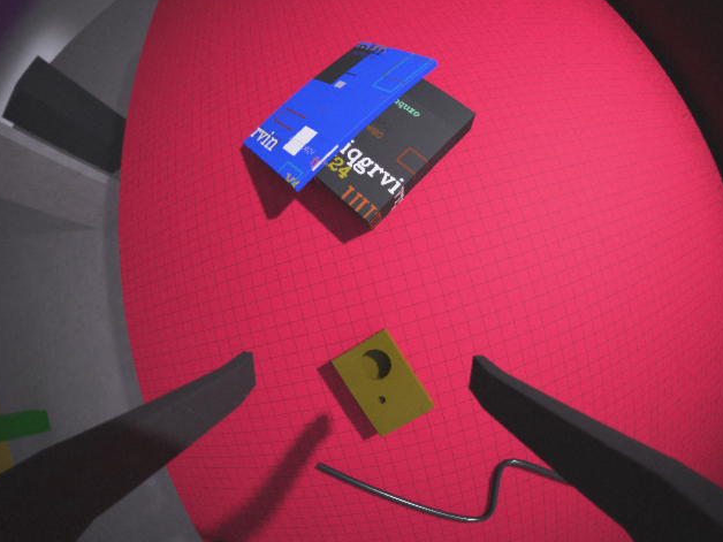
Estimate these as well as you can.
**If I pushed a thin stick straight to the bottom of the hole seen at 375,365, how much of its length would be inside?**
Around 11 millimeters

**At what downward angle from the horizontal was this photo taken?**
Around 80 deg

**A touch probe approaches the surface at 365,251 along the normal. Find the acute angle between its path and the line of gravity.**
Around 0 deg

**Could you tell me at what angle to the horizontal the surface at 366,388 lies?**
Around 0 deg

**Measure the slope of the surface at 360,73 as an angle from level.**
Around 17 deg

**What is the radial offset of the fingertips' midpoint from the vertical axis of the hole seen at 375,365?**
Around 11 millimeters

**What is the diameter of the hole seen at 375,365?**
Around 21 millimeters

